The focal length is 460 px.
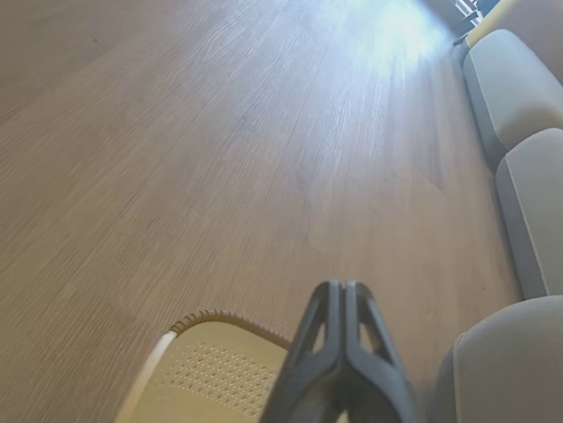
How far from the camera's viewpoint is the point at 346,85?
54.67 inches

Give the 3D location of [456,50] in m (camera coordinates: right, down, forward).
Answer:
(1.069, -0.996, 2.709)

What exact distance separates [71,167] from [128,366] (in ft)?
0.951

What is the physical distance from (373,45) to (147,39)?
108.2 centimetres

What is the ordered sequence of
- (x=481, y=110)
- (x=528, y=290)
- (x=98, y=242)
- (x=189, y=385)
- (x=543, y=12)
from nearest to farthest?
(x=189, y=385)
(x=98, y=242)
(x=528, y=290)
(x=481, y=110)
(x=543, y=12)

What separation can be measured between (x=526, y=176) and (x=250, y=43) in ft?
3.281

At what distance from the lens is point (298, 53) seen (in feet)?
4.337

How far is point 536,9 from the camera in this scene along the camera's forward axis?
2.325m

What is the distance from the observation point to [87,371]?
1.707 feet

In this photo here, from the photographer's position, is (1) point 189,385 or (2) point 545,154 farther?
(2) point 545,154

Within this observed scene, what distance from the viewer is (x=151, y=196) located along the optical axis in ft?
2.351

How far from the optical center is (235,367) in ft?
1.720

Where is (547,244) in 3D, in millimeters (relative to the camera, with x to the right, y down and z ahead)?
(771, 95, 1211)

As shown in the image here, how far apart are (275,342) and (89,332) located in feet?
0.728

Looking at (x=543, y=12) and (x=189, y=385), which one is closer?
(x=189, y=385)

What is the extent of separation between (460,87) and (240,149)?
1752 mm

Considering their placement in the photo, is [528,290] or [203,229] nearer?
[203,229]

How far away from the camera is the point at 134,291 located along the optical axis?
0.608 metres

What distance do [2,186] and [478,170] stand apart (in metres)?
1.548

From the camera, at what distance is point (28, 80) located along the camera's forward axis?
2.377ft

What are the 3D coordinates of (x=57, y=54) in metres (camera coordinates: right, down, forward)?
(-0.351, -0.248, 0.789)

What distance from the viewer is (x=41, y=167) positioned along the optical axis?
0.647 m

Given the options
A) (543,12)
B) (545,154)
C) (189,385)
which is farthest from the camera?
(543,12)
